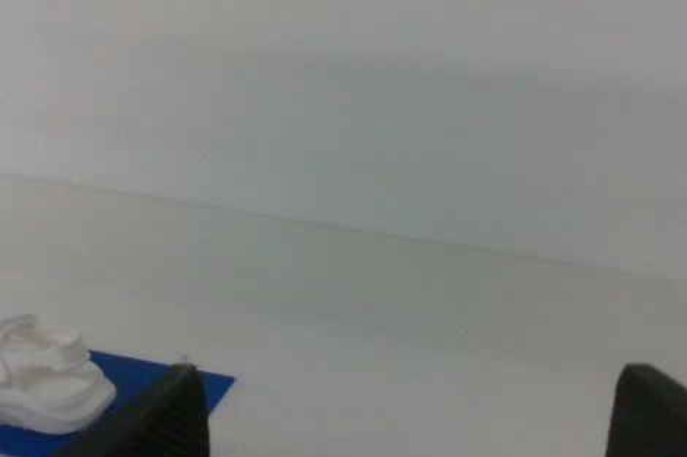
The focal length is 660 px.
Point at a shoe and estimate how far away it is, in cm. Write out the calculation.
Location: (6, 375)
Endpoints: (5, 424), (20, 315)
Size in the image = √((20 − 5)² + (424 − 315)²) = 110 px
Actual size ≈ 6.2 cm
Depth = focal length × actual size ÷ size in the image = 660 × 6.2 ÷ 110 = 37.2 cm
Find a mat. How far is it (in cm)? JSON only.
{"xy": [129, 373], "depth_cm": 43.0}
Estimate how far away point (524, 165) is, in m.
0.611
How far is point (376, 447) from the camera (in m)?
0.384
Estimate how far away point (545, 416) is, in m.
0.421
